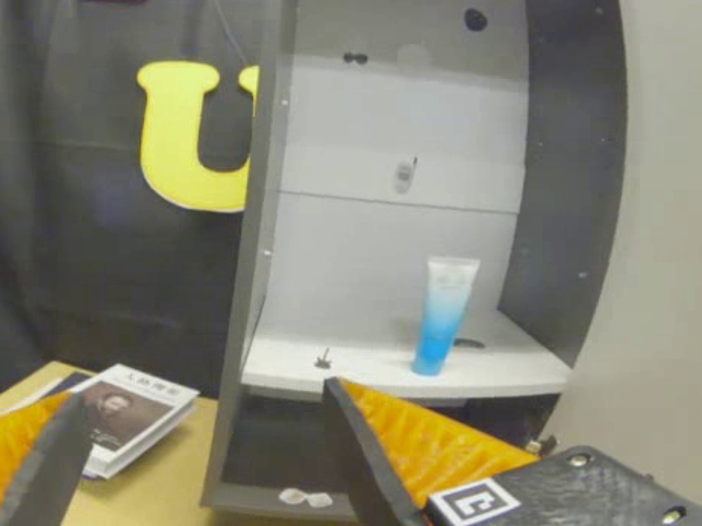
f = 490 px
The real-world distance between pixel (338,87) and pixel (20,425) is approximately 704 millimetres.
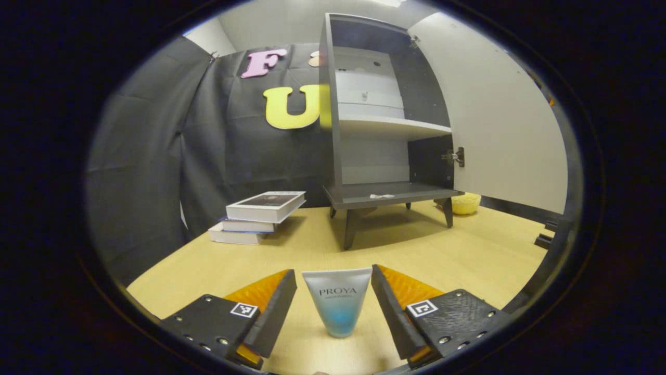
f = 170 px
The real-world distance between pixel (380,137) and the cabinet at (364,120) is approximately 269 millimetres.
